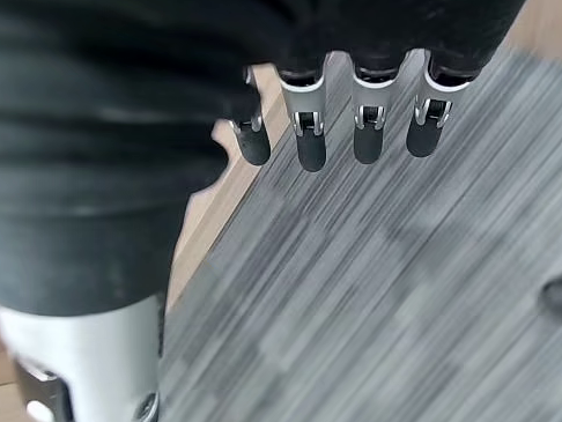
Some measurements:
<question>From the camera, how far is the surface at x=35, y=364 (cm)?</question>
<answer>6.9 cm</answer>
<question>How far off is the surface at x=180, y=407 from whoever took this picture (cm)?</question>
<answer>74.0 cm</answer>
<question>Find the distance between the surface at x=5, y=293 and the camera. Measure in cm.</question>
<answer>6.2 cm</answer>
